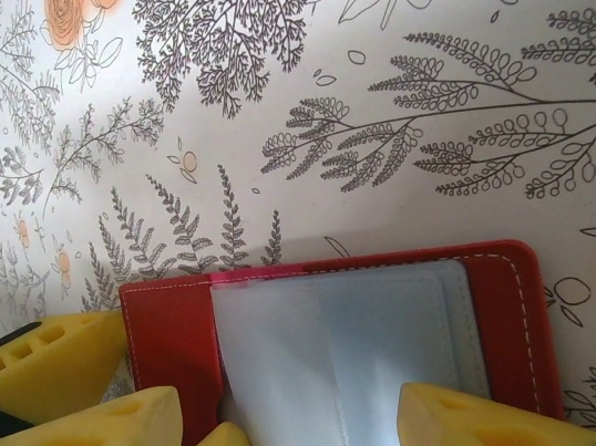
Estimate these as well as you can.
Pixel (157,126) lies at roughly six inches from the camera.
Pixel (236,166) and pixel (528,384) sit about four inches from each other.
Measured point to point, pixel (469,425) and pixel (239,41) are five inches apart.
